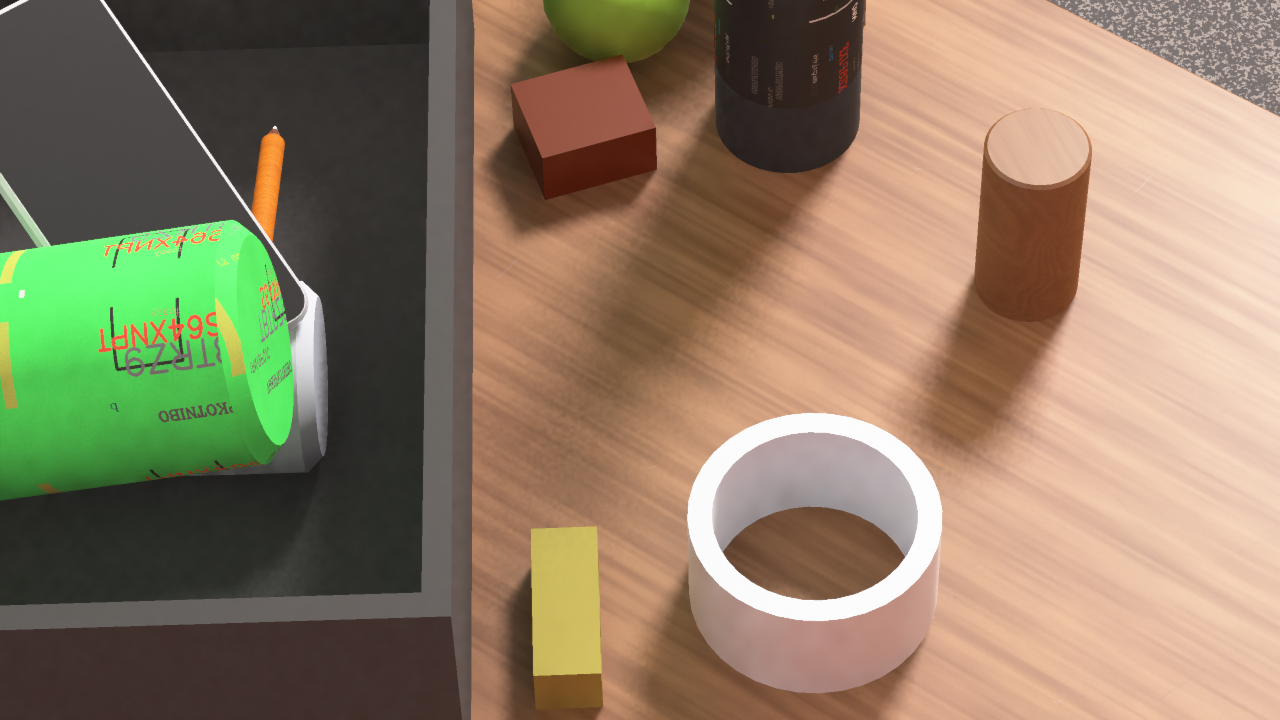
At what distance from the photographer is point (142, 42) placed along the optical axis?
5.359 feet

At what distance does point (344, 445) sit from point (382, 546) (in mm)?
51

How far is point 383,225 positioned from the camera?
5.175 ft

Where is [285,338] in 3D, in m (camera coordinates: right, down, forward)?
(-0.127, -0.008, 1.396)

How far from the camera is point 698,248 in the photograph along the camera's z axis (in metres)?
1.570

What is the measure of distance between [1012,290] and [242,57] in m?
0.346

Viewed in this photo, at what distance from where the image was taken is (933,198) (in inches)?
62.35

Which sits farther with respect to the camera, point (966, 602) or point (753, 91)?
point (753, 91)

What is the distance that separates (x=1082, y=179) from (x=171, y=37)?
1.310 ft

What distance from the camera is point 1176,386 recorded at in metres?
1.522

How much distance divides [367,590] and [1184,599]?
1.010 ft

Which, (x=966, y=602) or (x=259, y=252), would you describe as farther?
(x=966, y=602)

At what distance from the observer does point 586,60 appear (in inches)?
64.33

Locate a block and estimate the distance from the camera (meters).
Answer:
(584, 127), 1.576 meters

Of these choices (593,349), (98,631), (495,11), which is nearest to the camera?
(98,631)

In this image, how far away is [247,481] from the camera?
4.922 feet

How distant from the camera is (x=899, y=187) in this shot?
1588 millimetres

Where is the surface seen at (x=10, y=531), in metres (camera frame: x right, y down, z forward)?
(-0.241, 0.066, 1.488)
